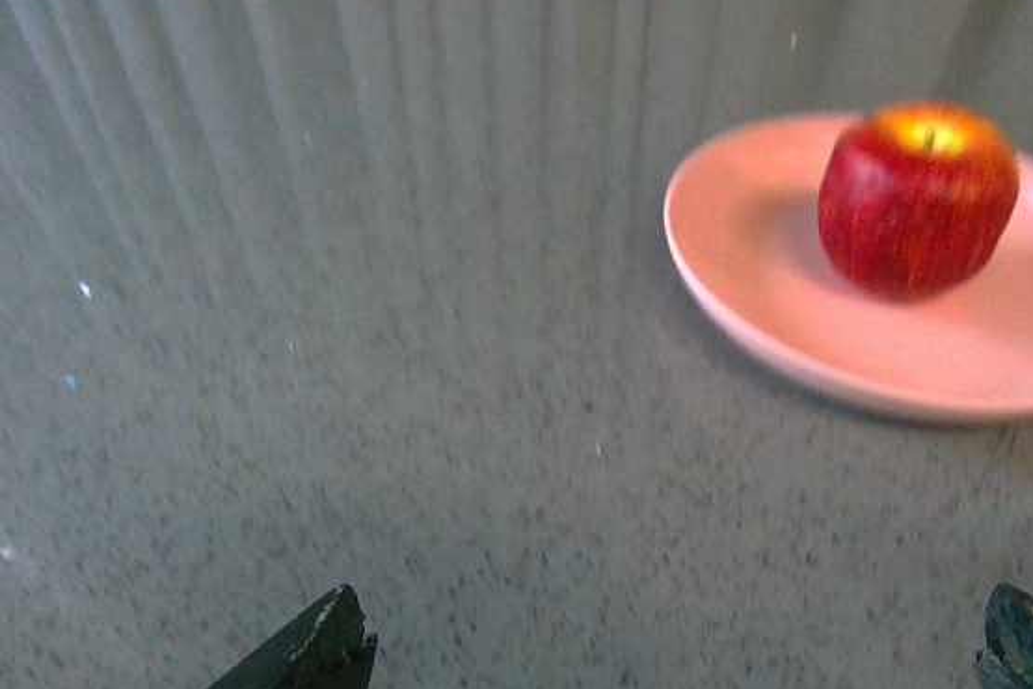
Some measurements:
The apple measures 0.068 m across.
